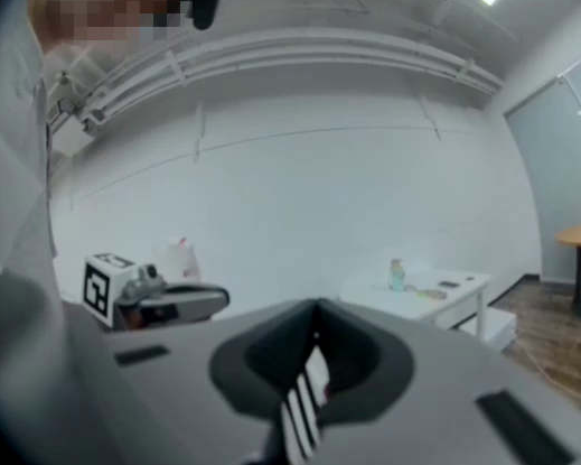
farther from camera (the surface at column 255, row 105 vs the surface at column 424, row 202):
The surface at column 255, row 105.
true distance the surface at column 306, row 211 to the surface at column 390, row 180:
0.8 m.
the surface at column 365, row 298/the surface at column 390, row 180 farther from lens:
The surface at column 390, row 180.
